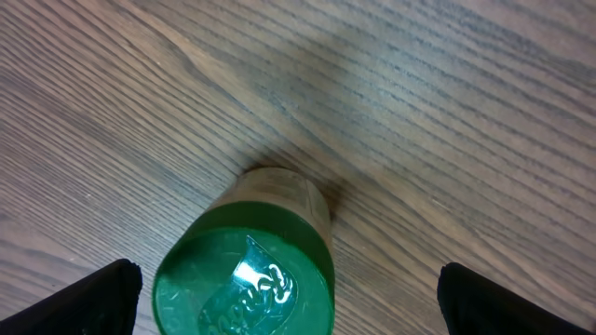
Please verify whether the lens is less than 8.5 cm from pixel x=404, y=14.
no
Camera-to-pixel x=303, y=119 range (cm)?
17.3
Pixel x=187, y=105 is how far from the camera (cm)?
17.6
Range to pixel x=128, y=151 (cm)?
18.5
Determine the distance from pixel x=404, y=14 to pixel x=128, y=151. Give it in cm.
17.7
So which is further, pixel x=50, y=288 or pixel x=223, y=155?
pixel x=50, y=288
